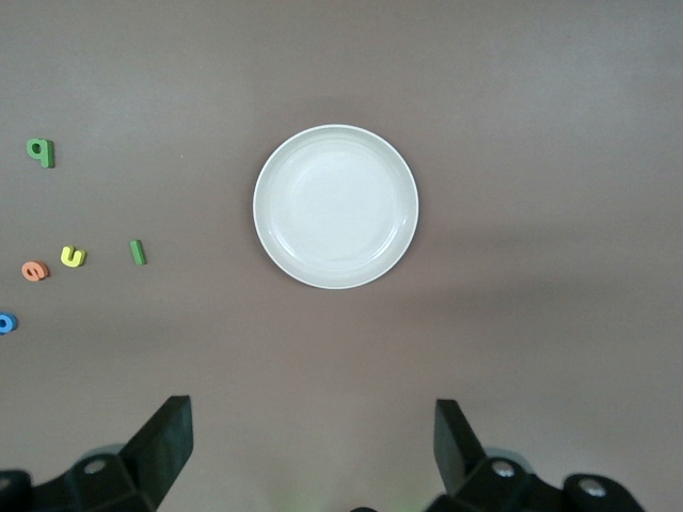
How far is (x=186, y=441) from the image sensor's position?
143 millimetres

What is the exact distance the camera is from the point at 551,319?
0.565m

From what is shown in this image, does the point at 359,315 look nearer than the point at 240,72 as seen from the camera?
No

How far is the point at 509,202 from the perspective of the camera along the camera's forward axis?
52.6 cm

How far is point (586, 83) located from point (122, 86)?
1.813 ft

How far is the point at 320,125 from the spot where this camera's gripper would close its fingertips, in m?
0.374

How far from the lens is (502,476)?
3.96 inches

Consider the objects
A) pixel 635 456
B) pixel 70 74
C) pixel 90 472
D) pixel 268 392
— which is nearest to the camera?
pixel 90 472

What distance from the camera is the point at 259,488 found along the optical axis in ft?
2.022

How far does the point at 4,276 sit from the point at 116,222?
0.166 meters

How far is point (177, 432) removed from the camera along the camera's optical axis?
137mm

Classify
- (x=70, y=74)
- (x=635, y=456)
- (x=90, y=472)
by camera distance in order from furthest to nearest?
(x=635, y=456) > (x=70, y=74) > (x=90, y=472)

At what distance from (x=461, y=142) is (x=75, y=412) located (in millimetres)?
639

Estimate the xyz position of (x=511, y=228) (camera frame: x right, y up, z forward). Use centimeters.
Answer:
(21.7, 3.7, 53.4)

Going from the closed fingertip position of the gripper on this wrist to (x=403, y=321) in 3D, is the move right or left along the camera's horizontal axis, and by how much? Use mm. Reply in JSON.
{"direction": "right", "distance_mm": 91}

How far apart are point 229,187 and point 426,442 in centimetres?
45.4

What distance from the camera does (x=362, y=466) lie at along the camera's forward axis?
2.006 ft

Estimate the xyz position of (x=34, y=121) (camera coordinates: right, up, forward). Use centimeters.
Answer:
(-36.5, 16.1, 48.2)

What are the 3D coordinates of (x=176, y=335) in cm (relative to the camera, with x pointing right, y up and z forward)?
(-22.5, -10.5, 55.4)

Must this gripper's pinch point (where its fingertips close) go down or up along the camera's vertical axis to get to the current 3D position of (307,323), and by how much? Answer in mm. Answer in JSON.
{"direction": "down", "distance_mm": 29}

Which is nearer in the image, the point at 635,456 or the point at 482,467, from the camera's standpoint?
the point at 482,467

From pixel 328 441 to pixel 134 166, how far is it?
1.490 feet

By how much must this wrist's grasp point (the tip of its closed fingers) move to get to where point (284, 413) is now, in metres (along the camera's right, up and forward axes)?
(-0.074, -0.162, 0.423)

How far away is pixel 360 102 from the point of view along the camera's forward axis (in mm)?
492

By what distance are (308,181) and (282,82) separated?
4.68 inches

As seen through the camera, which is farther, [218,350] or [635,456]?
[635,456]

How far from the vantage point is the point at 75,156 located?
0.494 meters
